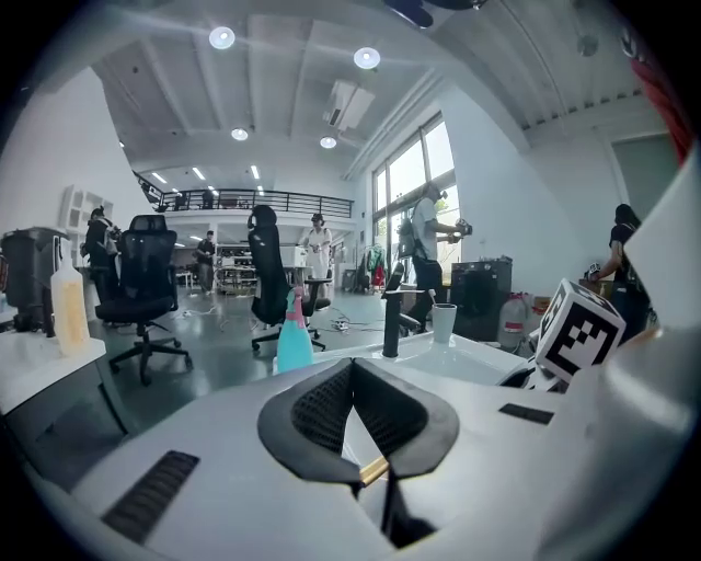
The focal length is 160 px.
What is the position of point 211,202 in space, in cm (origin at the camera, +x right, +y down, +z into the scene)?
(-522.3, -288.5, 485.9)

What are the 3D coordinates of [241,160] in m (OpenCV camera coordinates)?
(-4.087, -4.434, 4.784)

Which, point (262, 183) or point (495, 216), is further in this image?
point (262, 183)

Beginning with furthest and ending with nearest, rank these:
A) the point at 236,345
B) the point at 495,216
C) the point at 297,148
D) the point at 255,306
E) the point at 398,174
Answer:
the point at 297,148
the point at 398,174
the point at 495,216
the point at 236,345
the point at 255,306

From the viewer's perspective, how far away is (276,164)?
5285mm

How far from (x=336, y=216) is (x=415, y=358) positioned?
655.5 cm

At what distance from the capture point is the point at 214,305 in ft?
9.019

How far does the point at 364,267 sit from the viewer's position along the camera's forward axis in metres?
5.405

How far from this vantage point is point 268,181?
5406mm

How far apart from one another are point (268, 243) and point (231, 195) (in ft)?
20.665

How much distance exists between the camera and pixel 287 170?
17.993 ft

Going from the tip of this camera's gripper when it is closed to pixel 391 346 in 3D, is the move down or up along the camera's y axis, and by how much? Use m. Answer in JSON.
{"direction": "down", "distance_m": 0.138}

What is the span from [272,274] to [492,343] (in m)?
2.255

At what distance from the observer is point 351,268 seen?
615.0cm

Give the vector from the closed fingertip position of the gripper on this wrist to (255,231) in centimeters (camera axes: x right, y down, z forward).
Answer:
(-68.7, -38.9, 96.4)

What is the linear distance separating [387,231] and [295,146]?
4.917 metres

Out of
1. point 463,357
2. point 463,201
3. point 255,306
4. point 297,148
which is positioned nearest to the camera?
point 463,357

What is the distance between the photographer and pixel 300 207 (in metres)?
5.903

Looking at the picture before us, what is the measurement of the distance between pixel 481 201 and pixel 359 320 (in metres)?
2.698

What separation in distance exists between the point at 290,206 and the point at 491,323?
21.585ft

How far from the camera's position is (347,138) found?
181.38 inches

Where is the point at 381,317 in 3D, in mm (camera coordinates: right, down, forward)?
(496, 619, 2593)

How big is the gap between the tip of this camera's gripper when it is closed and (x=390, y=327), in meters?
0.350

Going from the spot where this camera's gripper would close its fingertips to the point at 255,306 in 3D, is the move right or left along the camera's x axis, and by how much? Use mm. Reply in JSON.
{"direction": "left", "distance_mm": 739}

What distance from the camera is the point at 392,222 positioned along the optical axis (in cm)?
491.1

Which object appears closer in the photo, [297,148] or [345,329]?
[345,329]
